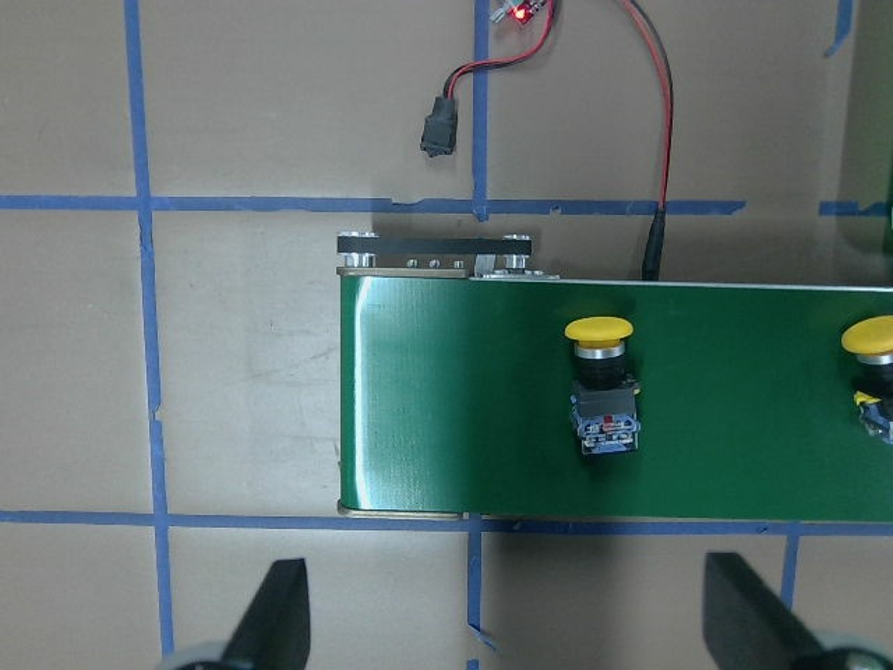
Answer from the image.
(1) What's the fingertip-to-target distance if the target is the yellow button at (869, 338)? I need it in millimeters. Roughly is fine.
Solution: ~330 millimeters
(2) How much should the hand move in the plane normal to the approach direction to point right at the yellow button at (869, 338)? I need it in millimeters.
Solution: right 235 millimeters, up 31 millimeters
